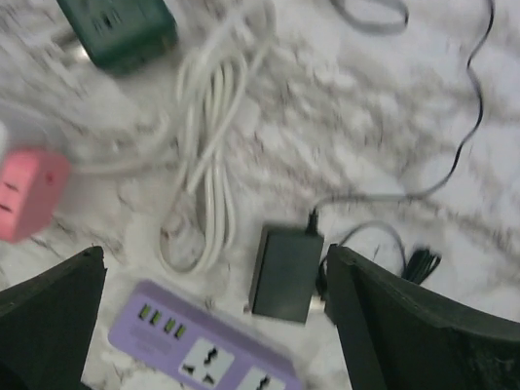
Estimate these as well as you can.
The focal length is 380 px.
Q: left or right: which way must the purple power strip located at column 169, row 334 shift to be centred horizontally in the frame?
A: right
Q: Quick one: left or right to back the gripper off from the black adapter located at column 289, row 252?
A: left
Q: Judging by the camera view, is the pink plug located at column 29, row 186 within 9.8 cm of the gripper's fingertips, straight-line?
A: nope
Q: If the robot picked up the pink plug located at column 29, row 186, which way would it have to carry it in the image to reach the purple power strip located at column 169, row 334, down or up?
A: down
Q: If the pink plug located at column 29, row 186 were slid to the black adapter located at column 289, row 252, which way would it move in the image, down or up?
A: down
